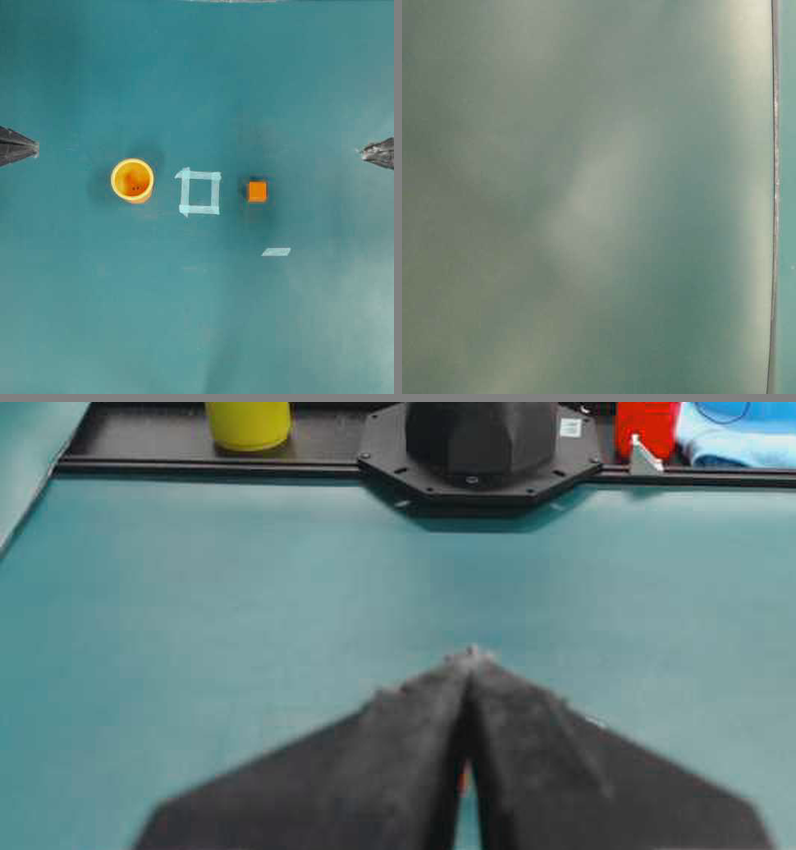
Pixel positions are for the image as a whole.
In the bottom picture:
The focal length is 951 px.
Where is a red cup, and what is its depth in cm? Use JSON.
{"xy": [650, 407], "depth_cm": 85.6}
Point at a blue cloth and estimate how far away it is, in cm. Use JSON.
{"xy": [755, 425], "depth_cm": 92.4}
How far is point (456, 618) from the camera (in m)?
0.659
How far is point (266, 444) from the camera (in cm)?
89.7
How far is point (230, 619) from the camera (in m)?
0.653
